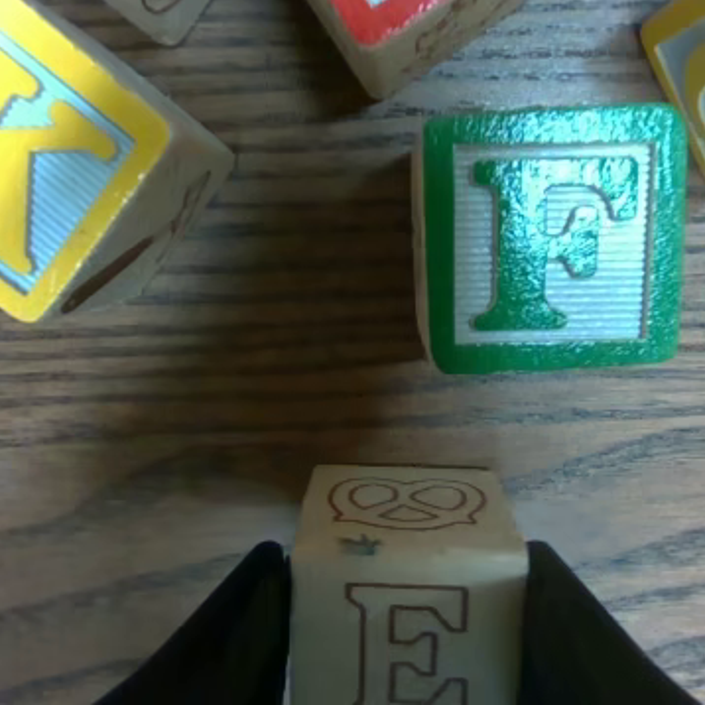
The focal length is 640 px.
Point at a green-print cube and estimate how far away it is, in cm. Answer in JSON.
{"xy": [550, 184], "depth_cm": 7.0}
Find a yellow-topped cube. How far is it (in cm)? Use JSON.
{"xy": [16, 152], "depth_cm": 7.1}
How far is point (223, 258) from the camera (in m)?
0.103
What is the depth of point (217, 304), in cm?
10.4
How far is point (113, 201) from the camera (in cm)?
7.2
